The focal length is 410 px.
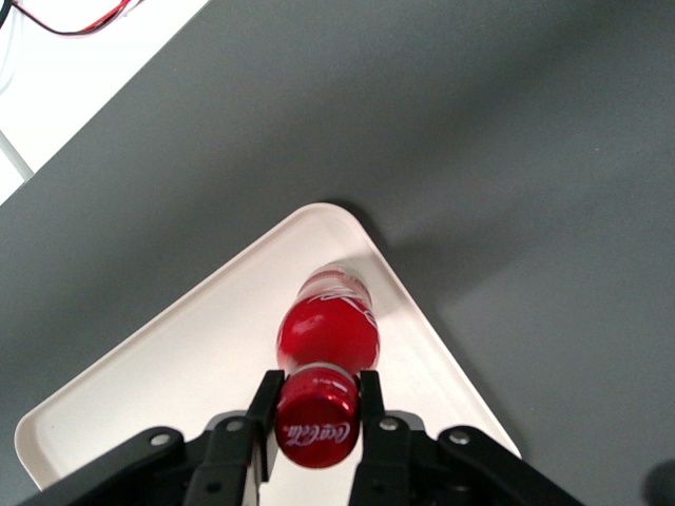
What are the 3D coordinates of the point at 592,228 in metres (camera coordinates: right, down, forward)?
(0.171, -0.017, 0.276)

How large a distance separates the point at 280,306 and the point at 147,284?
4.46 inches

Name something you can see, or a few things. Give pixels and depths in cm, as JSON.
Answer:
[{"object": "tray", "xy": [158, 359], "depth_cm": 33.4}, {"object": "coke bottle", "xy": [328, 332], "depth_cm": 16.6}]

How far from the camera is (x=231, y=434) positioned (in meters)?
0.104

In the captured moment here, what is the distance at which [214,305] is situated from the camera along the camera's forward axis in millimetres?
321

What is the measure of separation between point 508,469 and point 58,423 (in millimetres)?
406

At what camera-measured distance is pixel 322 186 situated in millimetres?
300

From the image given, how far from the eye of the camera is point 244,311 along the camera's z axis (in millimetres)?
318

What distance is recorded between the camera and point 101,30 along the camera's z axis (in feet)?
1.131

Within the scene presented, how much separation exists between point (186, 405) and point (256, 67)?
27.3 cm

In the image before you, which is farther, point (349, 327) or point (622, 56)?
point (622, 56)

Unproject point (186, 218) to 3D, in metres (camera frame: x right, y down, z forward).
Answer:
(-0.122, -0.027, 0.318)

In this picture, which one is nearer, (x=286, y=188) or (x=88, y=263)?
(x=286, y=188)

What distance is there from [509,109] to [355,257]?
148 mm

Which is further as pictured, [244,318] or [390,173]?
[244,318]

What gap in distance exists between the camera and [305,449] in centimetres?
12.2

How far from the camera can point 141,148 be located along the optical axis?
0.317 m

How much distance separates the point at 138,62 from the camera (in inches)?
13.50
